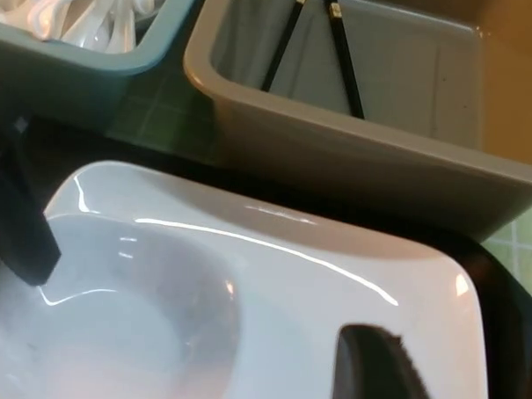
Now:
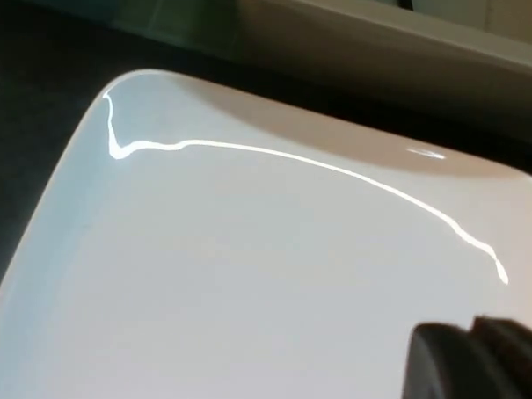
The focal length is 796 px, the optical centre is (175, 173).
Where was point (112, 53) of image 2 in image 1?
[106, 157]
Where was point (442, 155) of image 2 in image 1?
[395, 246]
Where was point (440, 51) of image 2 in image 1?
[385, 152]
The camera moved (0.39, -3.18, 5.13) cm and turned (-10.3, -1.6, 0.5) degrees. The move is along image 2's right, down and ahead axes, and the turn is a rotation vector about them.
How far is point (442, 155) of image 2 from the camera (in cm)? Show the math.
Same point in image 1: (395, 246)
Lens distortion: small
Without the rotation = (395, 246) rotated by (10.3, 1.6, -0.5) degrees = (419, 100)
Shift in y = 100 - 155 = -55 px
Pixels from centre = 100 - 173 = -73 px
Depth = (focal length * move down - pixels from centre * move ahead) / shift = (796 * (-3.18) - (-73) * 5.13) / (-55) = (-2531.28 - (-374.49)) / (-55) = -2156.79 / (-55) = 39.2 cm
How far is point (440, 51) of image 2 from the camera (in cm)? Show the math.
Same point in image 1: (385, 152)
Lens distortion: small
Without the rotation = (385, 152) rotated by (10.3, 1.6, -0.5) degrees = (413, 4)
Shift in y = 4 - 51 = -47 px
Pixels from centre = 4 - 173 = -169 px
Depth = (focal length * move down - pixels from centre * move ahead) / shift = (796 * (-3.18) - (-169) * 5.13) / (-47) = (-2531.28 - (-866.97)) / (-47) = -1664.31 / (-47) = 35.4 cm
